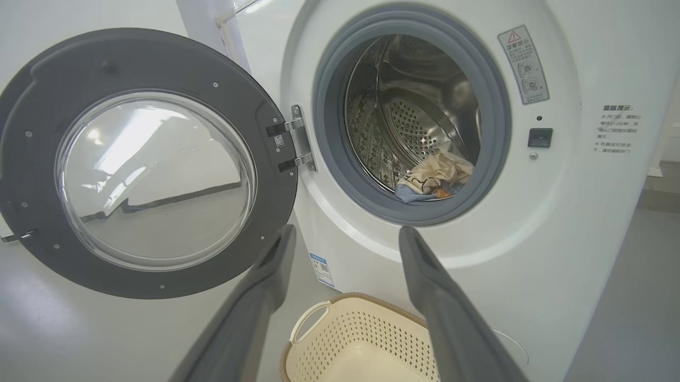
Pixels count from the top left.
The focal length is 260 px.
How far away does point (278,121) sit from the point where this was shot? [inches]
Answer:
19.6in.
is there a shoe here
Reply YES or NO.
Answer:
NO.
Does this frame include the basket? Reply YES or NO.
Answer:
YES.
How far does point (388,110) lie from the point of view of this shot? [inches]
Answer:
30.7in.
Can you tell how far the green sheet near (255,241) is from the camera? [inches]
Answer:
I can't spot any green sheet.
